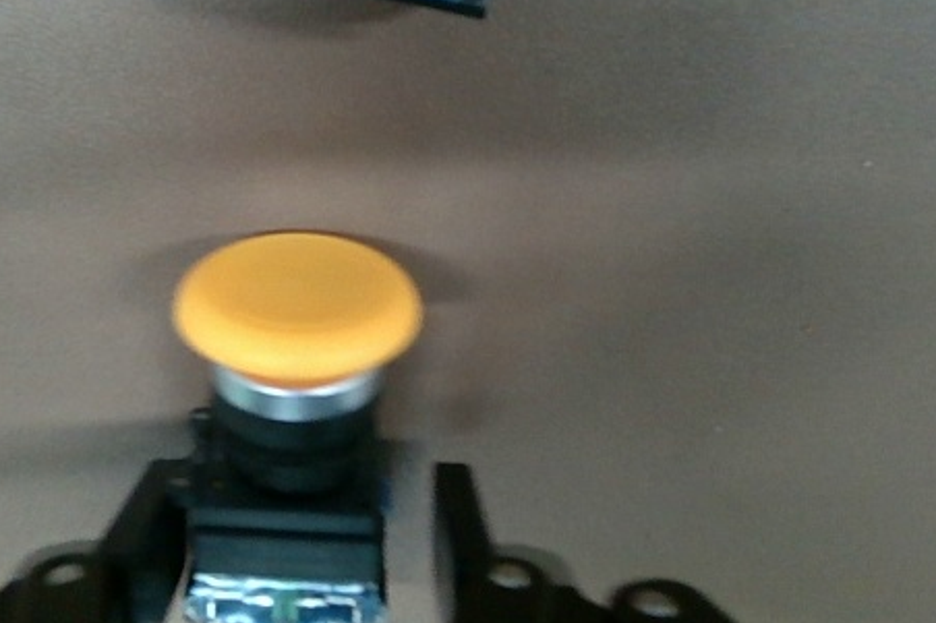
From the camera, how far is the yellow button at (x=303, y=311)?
4.7 in
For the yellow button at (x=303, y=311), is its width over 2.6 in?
No
